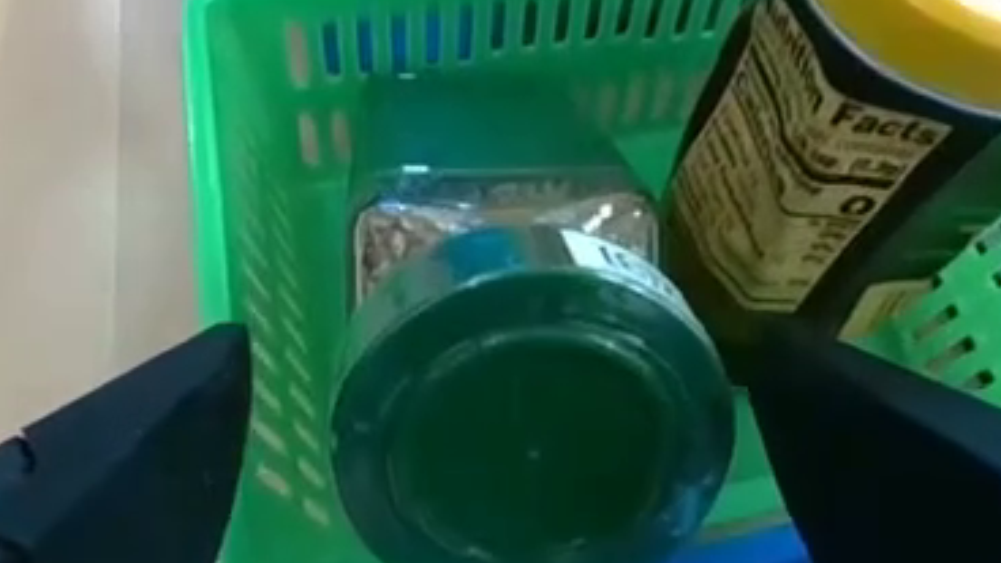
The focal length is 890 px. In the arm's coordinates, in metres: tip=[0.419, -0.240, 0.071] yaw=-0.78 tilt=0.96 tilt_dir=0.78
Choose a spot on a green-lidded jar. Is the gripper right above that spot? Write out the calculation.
Green-lidded jar: pixel (531, 401)
Where the gripper would land: (525, 368)
Offset right in the image: about -0.001 m
Offset up in the image: about -0.010 m
Image right, in the arm's axes = (cos(yaw), sin(yaw)) = (cos(-0.78), sin(-0.78)) = (0.711, -0.703)
Image up, in the arm's axes = (-sin(yaw), cos(yaw)) = (0.703, 0.711)
Move = offset right * image right + offset up * image up = -0.001 * (0.711, -0.703) + (-0.010) * (0.703, 0.711) = (-0.008, -0.006) m
New position = tip + move = (0.419, -0.240) + (-0.008, -0.006) = (0.411, -0.246) m
Length of the move = sqrt((-0.008)^2 + (-0.006)^2) = 0.010 m
Lined up (within 0.02 m)? 0.010 < 0.02, so yes
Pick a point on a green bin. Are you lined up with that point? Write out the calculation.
Green bin: pixel (213, 199)
Where the gripper would land: (525, 368)
Offset right in the image: about -0.046 m
Offset up in the image: about 0.036 m
Image right, in the arm's axes = (cos(yaw), sin(yaw)) = (cos(-0.78), sin(-0.78)) = (0.711, -0.703)
Image up, in the arm's axes = (-sin(yaw), cos(yaw)) = (0.703, 0.711)
Move = offset right * image right + offset up * image up = -0.046 * (0.711, -0.703) + 0.036 * (0.703, 0.711) = (-0.007, 0.058) m
New position = tip + move = (0.419, -0.240) + (-0.007, 0.058) = (0.412, -0.182) m
Length of the move = sqrt((-0.007)^2 + 0.058^2) = 0.058 m
Lined up (within 0.02 m)? 0.058 >= 0.02, so no
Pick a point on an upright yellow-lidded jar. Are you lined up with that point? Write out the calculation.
Upright yellow-lidded jar: pixel (961, 33)
Where the gripper would land: (525, 368)
Offset right in the image: about 0.047 m
Offset up in the image: about 0.027 m
Image right, in the arm's axes = (cos(yaw), sin(yaw)) = (cos(-0.78), sin(-0.78)) = (0.711, -0.703)
Image up, in the arm's axes = (-sin(yaw), cos(yaw)) = (0.703, 0.711)
Move = offset right * image right + offset up * image up = 0.047 * (0.711, -0.703) + 0.027 * (0.703, 0.711) = (0.052, -0.014) m
New position = tip + move = (0.419, -0.240) + (0.052, -0.014) = (0.471, -0.254) m
Length of the move = sqrt(0.052^2 + (-0.014)^2) = 0.054 m
Lined up (within 0.02 m)? 0.054 >= 0.02, so no
